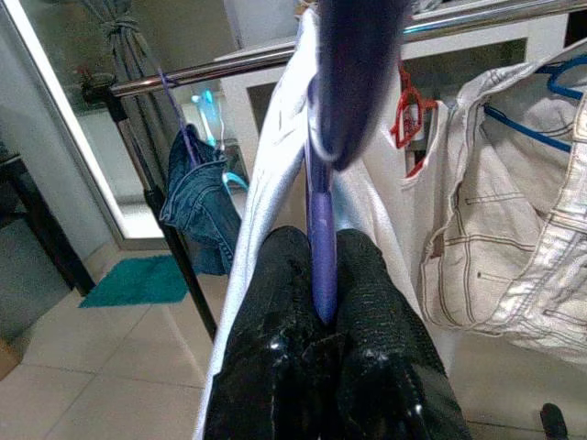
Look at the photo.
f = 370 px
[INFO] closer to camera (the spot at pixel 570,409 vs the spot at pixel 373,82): The spot at pixel 373,82
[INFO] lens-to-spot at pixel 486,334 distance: 448 mm
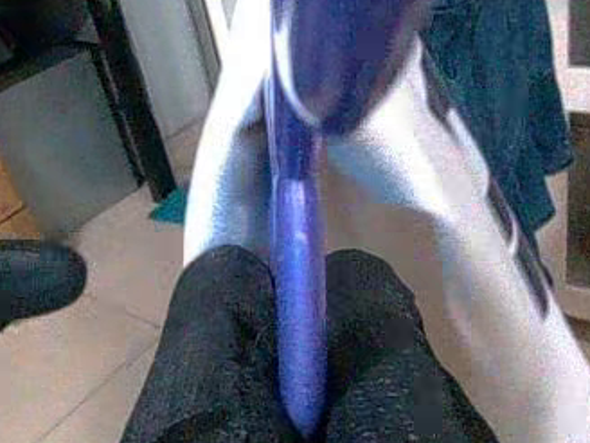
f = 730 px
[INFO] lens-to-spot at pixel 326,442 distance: 66 mm
